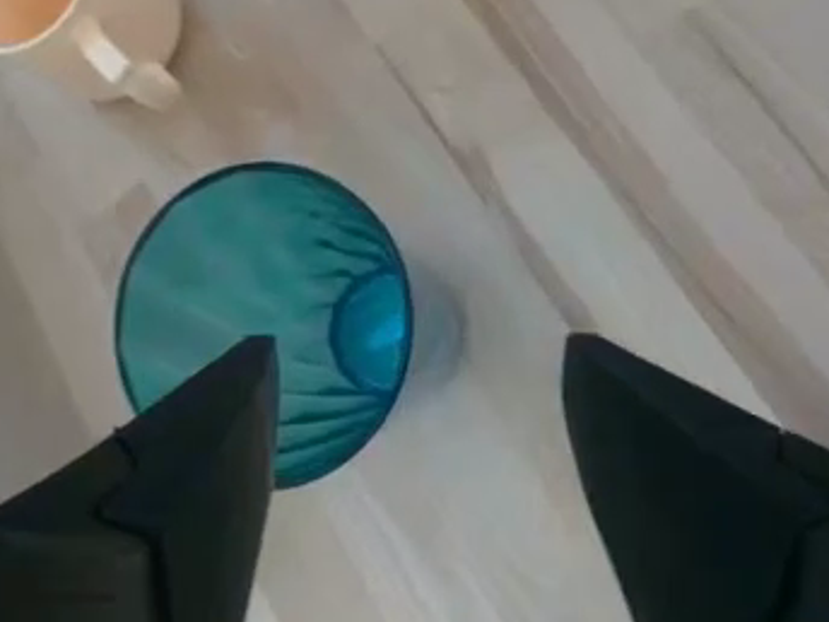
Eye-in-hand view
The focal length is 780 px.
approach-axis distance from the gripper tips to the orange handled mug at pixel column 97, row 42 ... 255 mm
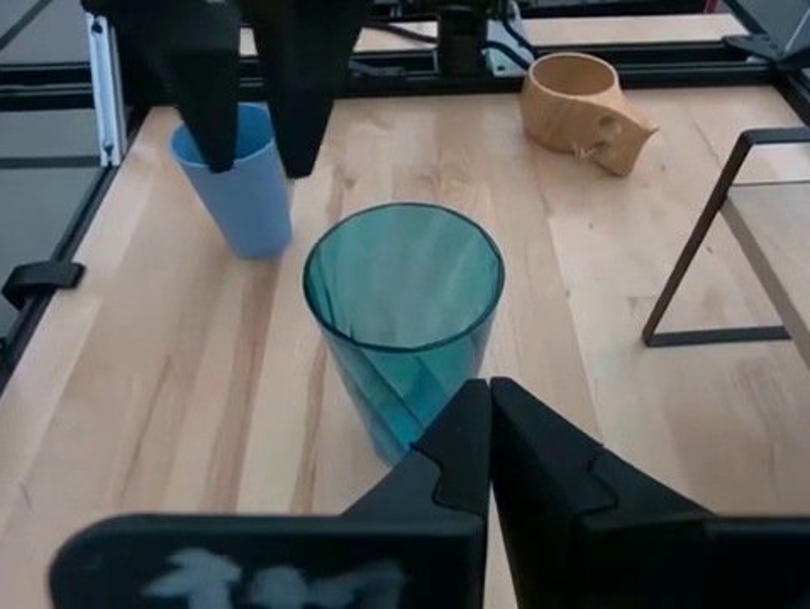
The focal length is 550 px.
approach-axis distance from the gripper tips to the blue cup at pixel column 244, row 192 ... 310 mm
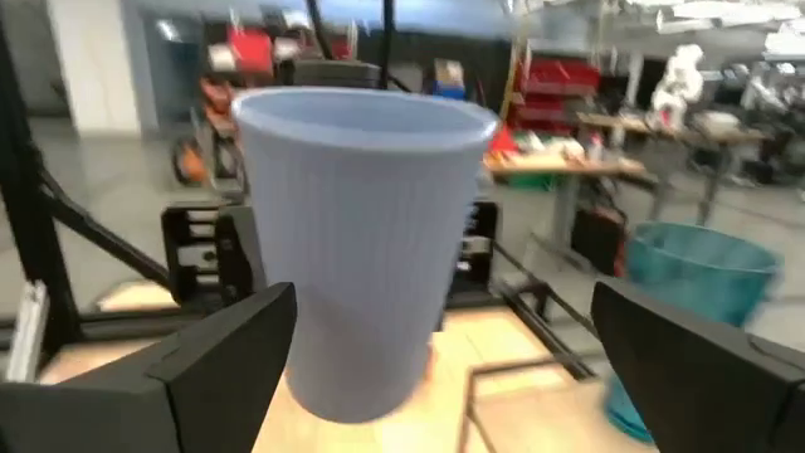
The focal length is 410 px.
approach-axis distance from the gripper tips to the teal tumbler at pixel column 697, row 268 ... 134 mm
